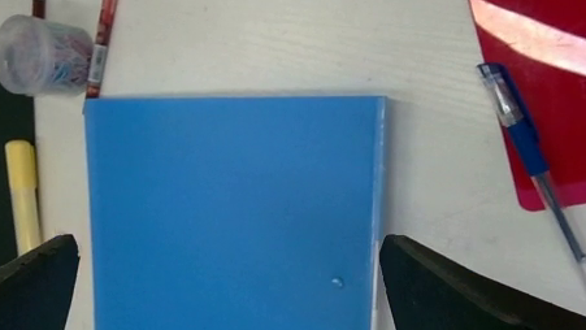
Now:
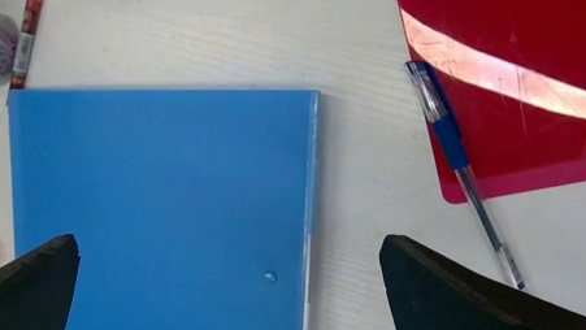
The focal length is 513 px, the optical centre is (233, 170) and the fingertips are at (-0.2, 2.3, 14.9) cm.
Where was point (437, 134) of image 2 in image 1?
[512, 138]
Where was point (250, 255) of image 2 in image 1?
[316, 261]
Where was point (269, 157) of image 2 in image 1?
[335, 164]
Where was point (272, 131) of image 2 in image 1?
[338, 138]
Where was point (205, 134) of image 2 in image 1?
[271, 141]
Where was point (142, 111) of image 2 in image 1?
[209, 118]
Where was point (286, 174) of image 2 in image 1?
[353, 181]
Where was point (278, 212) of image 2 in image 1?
[345, 219]
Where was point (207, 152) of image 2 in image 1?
[272, 159]
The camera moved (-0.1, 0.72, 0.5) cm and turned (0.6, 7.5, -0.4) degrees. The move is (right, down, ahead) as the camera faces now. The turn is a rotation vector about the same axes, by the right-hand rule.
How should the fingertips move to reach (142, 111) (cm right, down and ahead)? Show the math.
Same point in image 1: (209, 118)
Lens distortion: small
Without the rotation = (209, 118) rotated by (-0.6, -7.5, 0.4) degrees = (141, 122)
Disparity in y = 122 - 111 = 11 px
Pixels from centre = 122 - 170 = -48 px
Depth = (focal length · move down - pixels from centre · move ahead) / disparity = (513 · 0.72 - (-48) · 0.5) / 11 = (369.36 - (-24)) / 11 = 393.36 / 11 = 35.8 cm
Right of the camera = (x - centre x) · depth / focal length = (142 - 233) · 35.8 / 513 = -6.4 cm
Down from the camera = (y - centre y) · depth / focal length = (111 - 170) · 35.8 / 513 = -4.1 cm
From the fingertips = (right, down, depth) - fingertips = (-6.4, -4.1, 35.8) - (-0.2, 2.3, 14.9) = (-6.2, -6.4, 20.9) cm
Between the fingers? no
